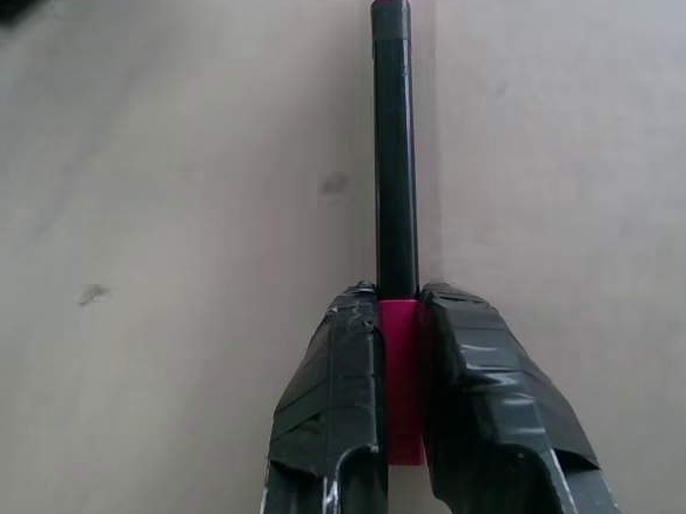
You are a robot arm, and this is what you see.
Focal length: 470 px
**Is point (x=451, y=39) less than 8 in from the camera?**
yep

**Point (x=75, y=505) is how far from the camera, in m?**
around 0.102 m

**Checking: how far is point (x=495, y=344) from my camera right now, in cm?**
around 6.9 cm

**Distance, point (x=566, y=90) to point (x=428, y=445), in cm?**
around 9.3 cm

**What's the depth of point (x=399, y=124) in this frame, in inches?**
around 4.2 in

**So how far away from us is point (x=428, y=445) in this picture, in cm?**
around 7.9 cm

